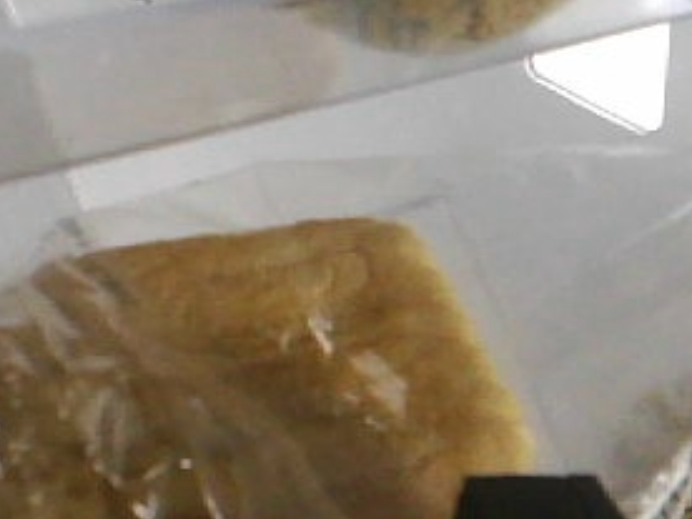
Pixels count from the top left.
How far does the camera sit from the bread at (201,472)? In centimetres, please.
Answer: 11.4 cm
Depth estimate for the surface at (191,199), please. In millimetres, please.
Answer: 360 mm
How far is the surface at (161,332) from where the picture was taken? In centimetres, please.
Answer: 12.4 cm
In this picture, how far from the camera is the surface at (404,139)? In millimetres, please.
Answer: 416 mm
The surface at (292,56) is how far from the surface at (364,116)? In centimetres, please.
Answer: 18.0 cm
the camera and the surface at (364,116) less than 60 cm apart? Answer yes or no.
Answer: Yes
